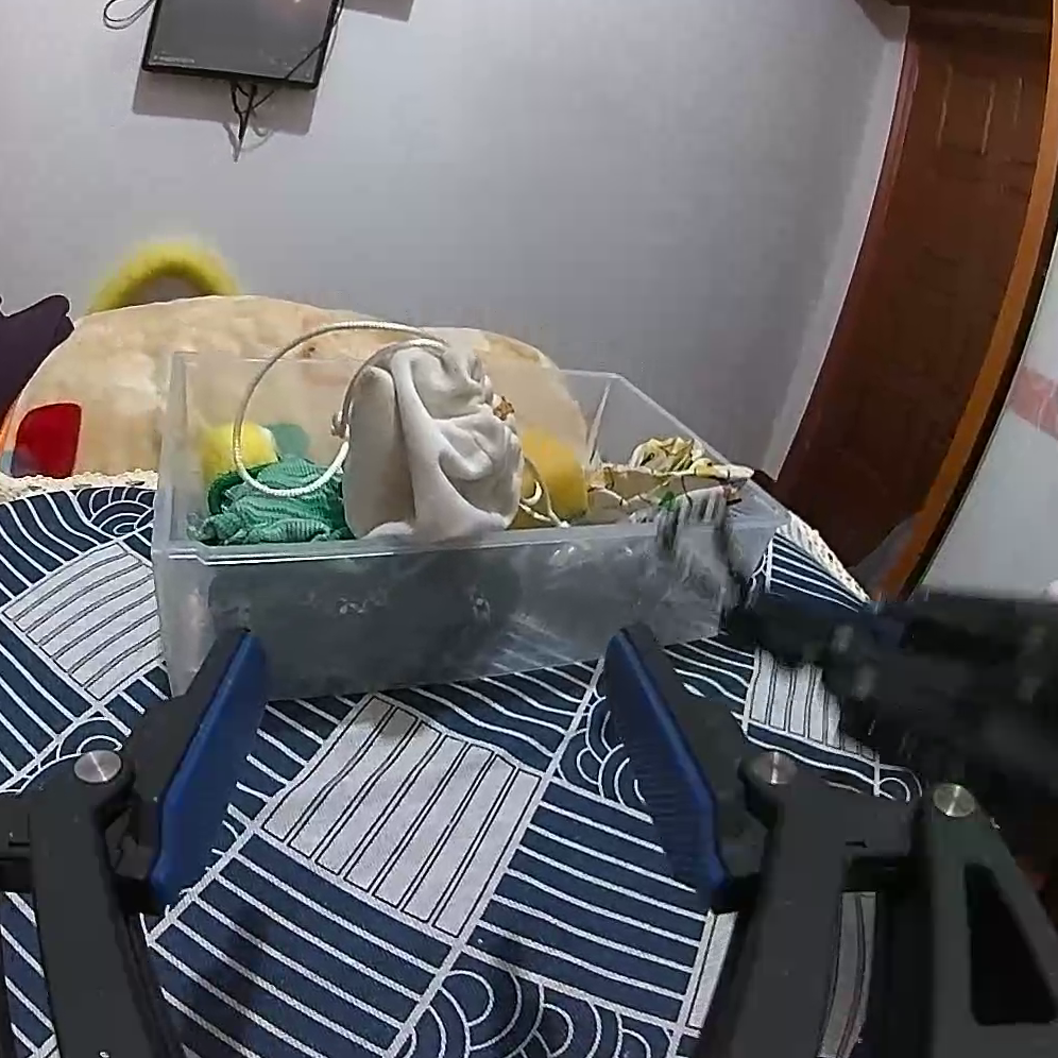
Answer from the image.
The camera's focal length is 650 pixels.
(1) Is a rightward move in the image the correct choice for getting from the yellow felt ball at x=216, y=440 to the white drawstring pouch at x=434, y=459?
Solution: yes
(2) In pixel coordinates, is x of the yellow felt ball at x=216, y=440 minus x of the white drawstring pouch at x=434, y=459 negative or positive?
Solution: negative
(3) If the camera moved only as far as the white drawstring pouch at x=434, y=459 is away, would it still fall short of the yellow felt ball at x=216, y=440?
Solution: yes
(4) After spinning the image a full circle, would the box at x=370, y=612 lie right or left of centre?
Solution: left
